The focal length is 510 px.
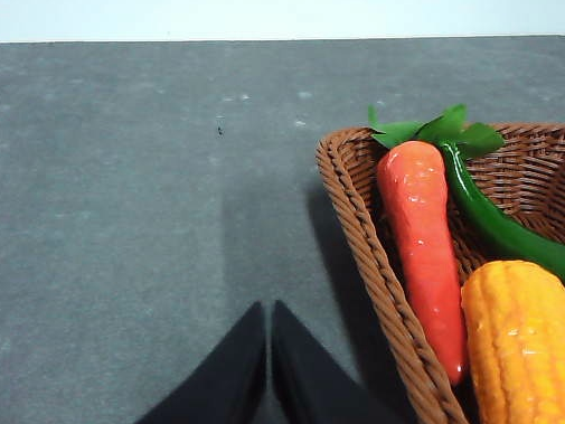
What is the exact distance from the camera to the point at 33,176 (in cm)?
40.0

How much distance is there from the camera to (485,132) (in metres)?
0.33

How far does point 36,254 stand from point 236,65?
1.279 feet

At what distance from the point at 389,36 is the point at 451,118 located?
47.0cm

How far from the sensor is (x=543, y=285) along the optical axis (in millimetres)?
226

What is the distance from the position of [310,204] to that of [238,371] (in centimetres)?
29.4

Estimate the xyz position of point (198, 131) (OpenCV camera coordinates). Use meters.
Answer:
(-0.079, -0.076, 0.476)

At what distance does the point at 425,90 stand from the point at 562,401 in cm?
45.6

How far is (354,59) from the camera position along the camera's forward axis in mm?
665

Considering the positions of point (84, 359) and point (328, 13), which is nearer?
point (84, 359)

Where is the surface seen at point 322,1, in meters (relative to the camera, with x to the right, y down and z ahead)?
(0.056, -0.295, 0.704)

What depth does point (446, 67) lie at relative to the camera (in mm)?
648

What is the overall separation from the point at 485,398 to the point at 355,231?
3.51 inches

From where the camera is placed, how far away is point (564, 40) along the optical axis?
76.6 cm

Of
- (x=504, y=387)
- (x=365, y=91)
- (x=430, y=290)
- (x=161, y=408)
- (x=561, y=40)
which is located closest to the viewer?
(x=161, y=408)

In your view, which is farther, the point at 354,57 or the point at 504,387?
the point at 354,57

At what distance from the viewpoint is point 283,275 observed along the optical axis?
1.035ft

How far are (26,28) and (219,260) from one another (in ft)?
1.74

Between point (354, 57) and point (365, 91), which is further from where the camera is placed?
point (354, 57)

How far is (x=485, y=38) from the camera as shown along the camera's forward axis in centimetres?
76.7

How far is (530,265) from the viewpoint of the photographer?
238mm

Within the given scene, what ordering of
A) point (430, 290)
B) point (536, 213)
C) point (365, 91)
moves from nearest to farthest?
point (430, 290) → point (536, 213) → point (365, 91)

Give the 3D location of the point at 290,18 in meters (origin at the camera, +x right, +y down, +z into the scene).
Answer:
(0.011, -0.275, 0.712)
